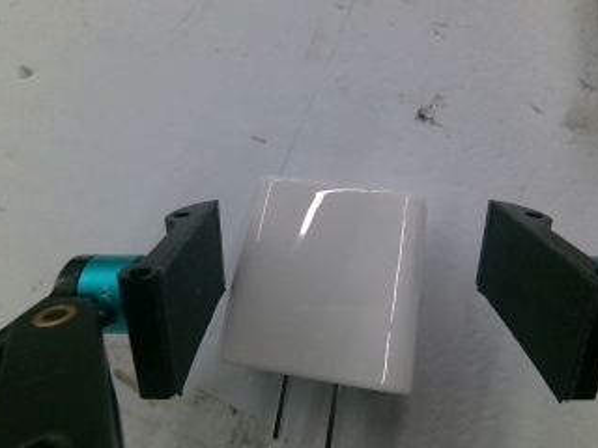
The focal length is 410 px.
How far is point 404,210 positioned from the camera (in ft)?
0.331

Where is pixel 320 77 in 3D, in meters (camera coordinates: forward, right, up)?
(0.148, 0.008, 0.054)

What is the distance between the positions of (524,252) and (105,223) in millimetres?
125

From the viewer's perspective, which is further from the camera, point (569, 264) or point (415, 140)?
point (415, 140)

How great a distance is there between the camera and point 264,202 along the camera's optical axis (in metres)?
0.107

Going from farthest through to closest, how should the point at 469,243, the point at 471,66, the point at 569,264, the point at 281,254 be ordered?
1. the point at 471,66
2. the point at 469,243
3. the point at 281,254
4. the point at 569,264

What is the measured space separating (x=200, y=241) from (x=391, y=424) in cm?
7.2

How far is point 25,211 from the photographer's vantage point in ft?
0.467

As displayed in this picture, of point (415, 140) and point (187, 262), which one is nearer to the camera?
point (187, 262)

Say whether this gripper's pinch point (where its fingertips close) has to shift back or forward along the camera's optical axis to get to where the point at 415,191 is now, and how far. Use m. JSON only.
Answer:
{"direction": "forward", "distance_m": 0.018}

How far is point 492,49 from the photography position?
0.145m

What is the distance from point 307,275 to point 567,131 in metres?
0.104

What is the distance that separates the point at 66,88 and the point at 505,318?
16.9cm

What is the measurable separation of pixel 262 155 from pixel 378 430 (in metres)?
0.092

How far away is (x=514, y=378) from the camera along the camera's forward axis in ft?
0.361

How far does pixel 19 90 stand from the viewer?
160 millimetres

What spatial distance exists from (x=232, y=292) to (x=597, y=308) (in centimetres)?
6.8

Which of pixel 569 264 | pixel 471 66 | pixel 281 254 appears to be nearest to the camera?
pixel 569 264

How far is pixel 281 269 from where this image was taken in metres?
0.100

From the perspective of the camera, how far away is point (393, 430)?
10.9 cm

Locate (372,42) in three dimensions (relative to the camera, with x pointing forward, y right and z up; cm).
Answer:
(15.1, 2.8, 6.9)

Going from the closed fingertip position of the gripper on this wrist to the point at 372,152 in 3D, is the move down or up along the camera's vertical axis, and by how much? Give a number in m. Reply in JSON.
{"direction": "up", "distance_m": 0.031}

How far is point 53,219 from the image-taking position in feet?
0.461

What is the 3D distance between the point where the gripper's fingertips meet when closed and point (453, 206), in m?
0.040

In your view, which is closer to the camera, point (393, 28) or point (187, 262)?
point (187, 262)

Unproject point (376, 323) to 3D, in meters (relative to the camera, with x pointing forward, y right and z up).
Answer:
(0.093, 0.018, -0.023)

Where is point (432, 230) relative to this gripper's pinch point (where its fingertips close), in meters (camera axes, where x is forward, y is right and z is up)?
(0.014, 0.027, 0.004)
